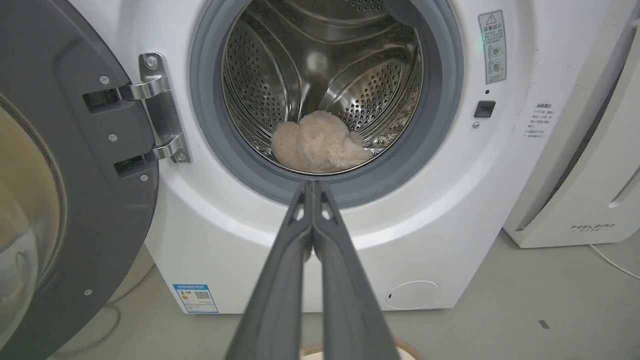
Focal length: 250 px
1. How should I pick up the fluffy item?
Pinch a fold of it gently and lift it slowly out through the opening.
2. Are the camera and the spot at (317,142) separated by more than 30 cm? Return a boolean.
True
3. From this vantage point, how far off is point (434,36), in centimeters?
~27.1 cm
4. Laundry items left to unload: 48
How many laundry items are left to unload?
There are 48 laundry items left to unload.
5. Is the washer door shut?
No, it's open.
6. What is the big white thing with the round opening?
A front-loading washing machine
